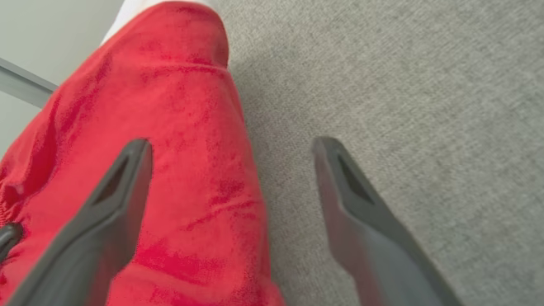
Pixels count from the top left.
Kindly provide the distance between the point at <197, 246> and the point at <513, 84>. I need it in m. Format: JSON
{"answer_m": 0.111}

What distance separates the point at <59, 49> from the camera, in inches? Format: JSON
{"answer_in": 27.6}

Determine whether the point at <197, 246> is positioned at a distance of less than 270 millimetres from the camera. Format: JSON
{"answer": true}

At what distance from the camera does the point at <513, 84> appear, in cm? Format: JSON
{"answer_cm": 12.6}

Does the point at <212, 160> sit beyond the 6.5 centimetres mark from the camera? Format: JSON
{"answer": true}

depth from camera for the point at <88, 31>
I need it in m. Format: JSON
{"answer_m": 0.690}

